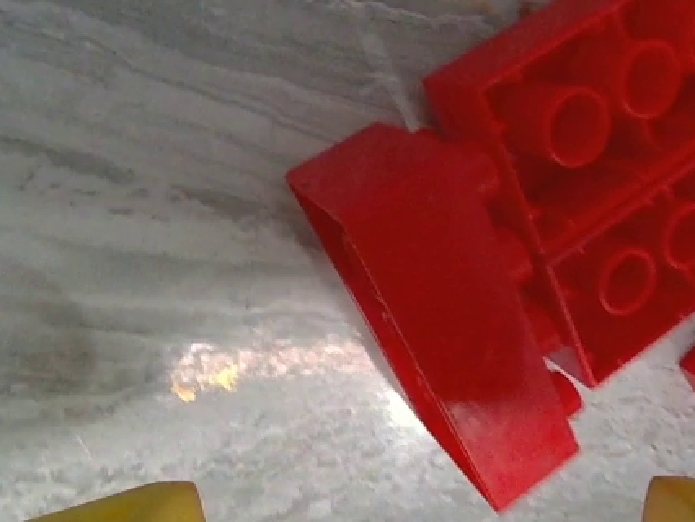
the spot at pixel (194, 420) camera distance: 12.0 centimetres.
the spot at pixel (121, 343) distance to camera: 11.1 centimetres.
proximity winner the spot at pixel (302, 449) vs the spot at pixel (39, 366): The spot at pixel (39, 366).
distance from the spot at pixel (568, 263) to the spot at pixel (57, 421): 9.2 centimetres.
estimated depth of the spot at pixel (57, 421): 11.1 centimetres.
